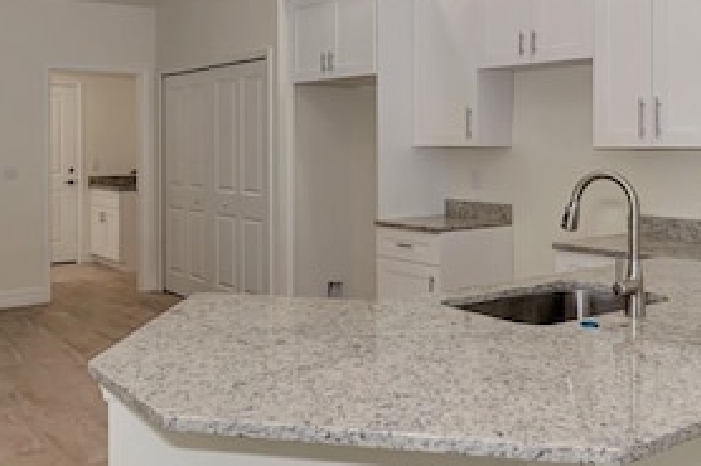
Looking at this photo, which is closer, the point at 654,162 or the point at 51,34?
the point at 654,162

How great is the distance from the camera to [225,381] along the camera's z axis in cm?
152

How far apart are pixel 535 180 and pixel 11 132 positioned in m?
4.15

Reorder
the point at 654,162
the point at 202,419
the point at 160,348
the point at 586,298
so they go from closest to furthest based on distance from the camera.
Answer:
the point at 202,419 → the point at 160,348 → the point at 586,298 → the point at 654,162

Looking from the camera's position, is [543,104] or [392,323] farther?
[543,104]

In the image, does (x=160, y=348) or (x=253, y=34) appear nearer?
(x=160, y=348)

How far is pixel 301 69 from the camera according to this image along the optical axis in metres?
5.18

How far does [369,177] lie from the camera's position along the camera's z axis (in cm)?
558

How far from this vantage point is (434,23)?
15.3ft

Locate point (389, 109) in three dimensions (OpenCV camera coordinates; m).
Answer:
(0.23, -0.76, 4.70)

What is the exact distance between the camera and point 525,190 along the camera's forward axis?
4.64 m

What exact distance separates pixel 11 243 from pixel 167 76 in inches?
75.9

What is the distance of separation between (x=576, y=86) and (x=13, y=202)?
14.6 ft

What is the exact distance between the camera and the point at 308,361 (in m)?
1.67

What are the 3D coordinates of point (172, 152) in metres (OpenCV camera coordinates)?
(-1.56, -0.71, 6.60)

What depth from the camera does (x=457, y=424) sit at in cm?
135

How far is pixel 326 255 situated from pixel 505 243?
1367 mm

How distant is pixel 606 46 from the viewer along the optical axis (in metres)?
3.80

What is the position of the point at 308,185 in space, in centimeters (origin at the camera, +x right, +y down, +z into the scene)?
(-30, -35, 540)

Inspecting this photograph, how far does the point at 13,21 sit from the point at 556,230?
14.7 feet

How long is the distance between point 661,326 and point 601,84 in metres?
2.05

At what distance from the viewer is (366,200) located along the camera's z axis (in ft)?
18.4

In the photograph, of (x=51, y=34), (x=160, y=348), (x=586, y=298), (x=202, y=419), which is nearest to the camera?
(x=202, y=419)
